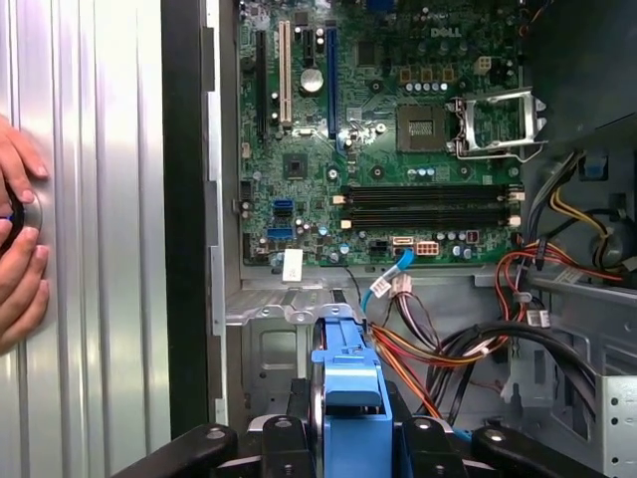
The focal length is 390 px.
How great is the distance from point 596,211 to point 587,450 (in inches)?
7.96

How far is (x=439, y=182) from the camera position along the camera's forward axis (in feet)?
1.138

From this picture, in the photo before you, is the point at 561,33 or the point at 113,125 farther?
the point at 113,125

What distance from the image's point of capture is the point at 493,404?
1.190ft

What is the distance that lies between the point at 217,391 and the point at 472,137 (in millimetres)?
285

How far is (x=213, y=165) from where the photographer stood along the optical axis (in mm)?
196

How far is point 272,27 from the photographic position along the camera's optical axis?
0.345 metres

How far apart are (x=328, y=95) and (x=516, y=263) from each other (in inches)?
8.73

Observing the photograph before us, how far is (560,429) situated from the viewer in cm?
29.5

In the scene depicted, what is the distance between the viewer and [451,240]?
343 millimetres

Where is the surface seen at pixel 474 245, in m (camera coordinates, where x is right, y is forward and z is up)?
(0.137, 0.347, -0.001)

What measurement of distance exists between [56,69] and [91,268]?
18.9 cm

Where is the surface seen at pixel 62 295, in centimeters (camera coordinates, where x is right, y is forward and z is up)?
(-24.2, 36.9, -4.8)

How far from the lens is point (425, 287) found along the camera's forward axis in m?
0.358

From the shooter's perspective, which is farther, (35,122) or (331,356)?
(35,122)

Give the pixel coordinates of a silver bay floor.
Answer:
(269,349)

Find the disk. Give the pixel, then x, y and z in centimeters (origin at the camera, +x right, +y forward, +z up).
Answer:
[347, 383], at (0.9, 12.3, -4.4)

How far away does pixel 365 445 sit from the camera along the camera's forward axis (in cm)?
11.7

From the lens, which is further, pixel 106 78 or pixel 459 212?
pixel 106 78
